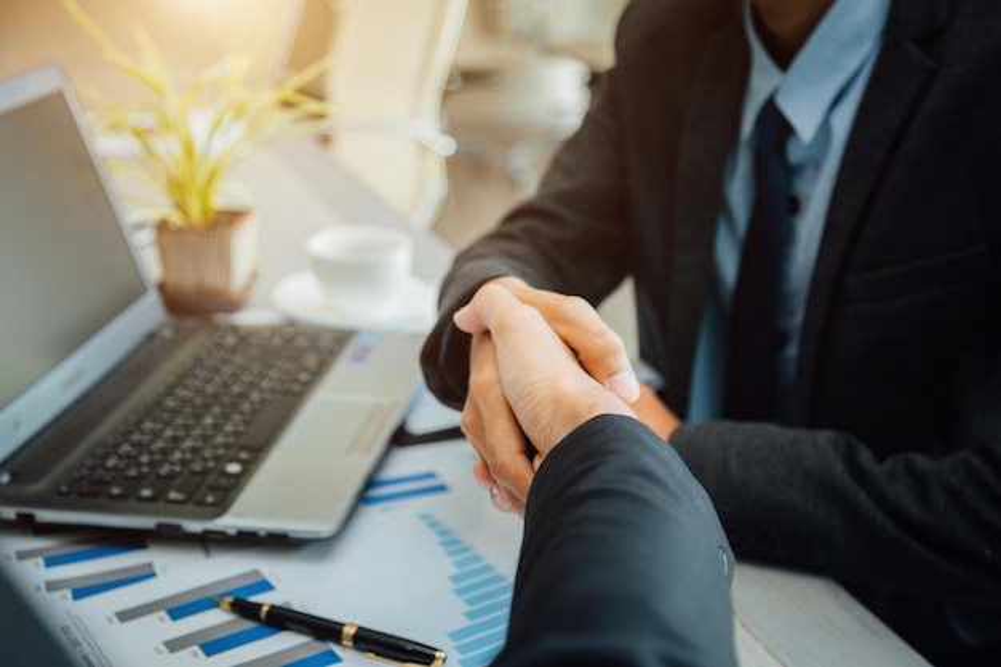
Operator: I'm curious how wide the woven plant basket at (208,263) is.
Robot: 0.10 m
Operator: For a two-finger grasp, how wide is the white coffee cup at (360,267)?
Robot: 0.09 m
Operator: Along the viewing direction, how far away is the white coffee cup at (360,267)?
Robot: 1.29 m
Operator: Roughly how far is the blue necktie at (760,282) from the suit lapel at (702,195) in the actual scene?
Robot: 0.10 m
